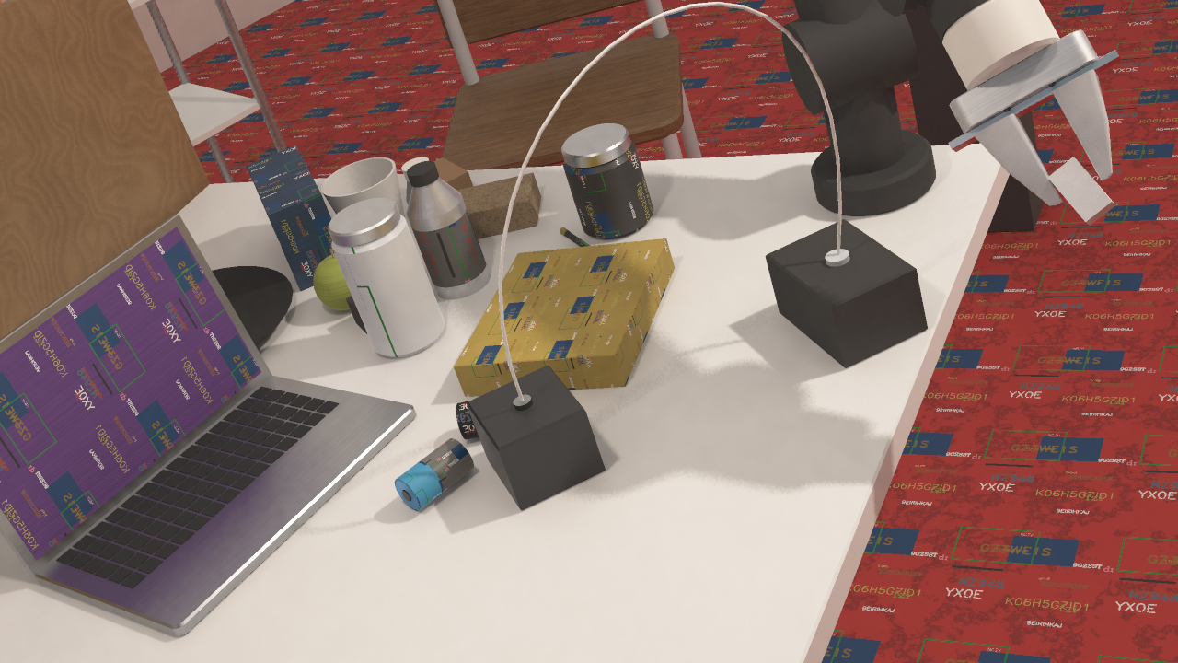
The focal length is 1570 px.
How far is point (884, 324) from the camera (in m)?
1.32
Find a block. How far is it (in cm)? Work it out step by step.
Position in the image: (1081, 191)
Opposite edges: (1061, 167), (1102, 215)
Size in the image = √((1102 - 1061)² + (215 - 167)²) = 63 px
Physical size ≈ 4.3 cm
Depth = focal length · physical size / size in the image = 1570 · 4.3 / 63 = 107.2 cm
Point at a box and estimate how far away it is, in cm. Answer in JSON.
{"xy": [570, 316], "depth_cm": 145.2}
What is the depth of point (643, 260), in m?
1.50
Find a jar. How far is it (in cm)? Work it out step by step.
Position in the image: (386, 277)
Opposite edges: (356, 202), (416, 353)
Size in the image = √((416 - 356)² + (353 - 202)²) = 162 px
Physical size ≈ 15.7 cm
Depth = focal length · physical size / size in the image = 1570 · 15.7 / 162 = 152.2 cm
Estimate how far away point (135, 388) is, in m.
1.45
